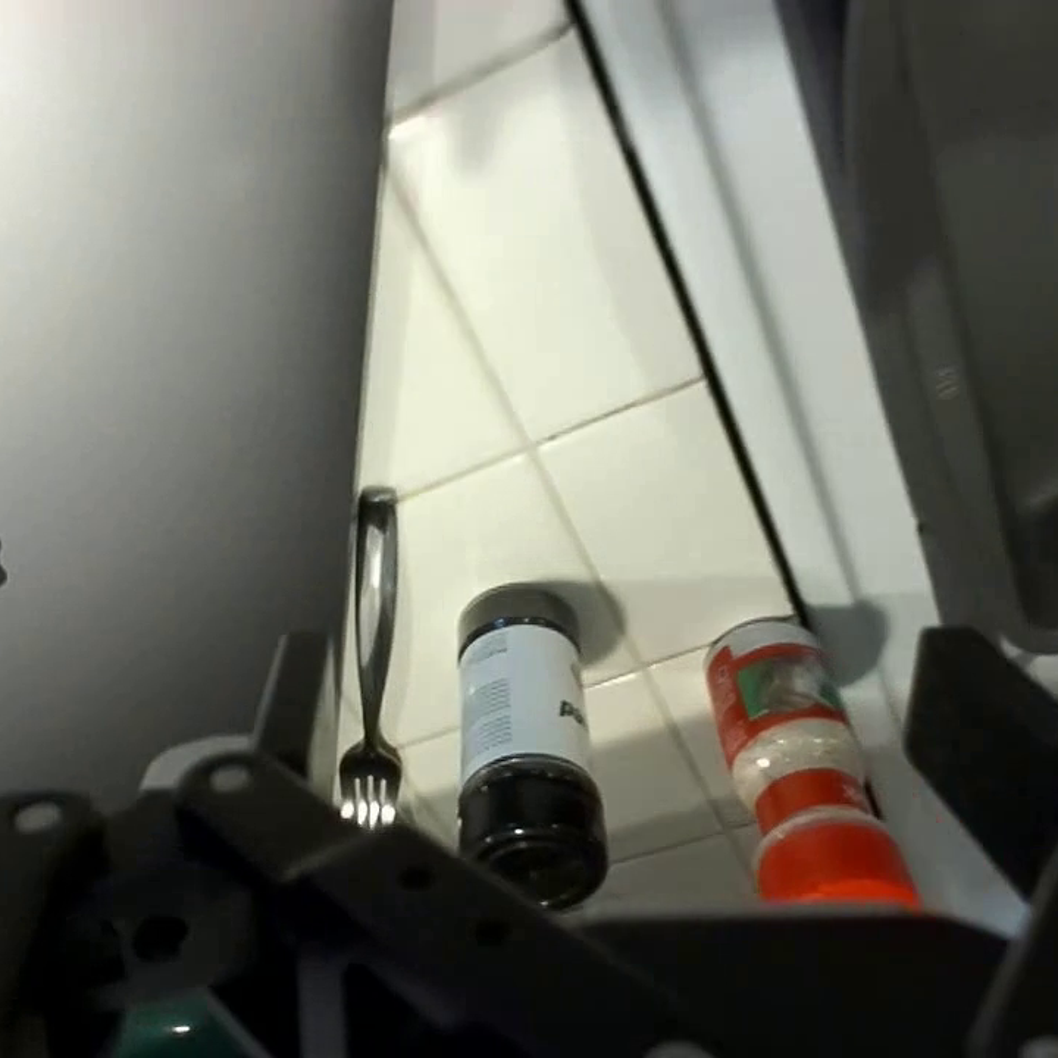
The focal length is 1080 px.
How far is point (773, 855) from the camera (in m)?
0.343
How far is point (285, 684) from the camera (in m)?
0.138
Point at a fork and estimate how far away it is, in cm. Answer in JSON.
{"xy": [376, 617], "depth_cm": 39.5}
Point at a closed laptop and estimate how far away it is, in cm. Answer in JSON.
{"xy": [109, 440], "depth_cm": 31.1}
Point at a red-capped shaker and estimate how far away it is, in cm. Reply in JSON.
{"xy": [803, 764], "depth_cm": 35.3}
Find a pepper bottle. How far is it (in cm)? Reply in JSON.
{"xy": [523, 707], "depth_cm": 35.3}
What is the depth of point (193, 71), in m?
0.255
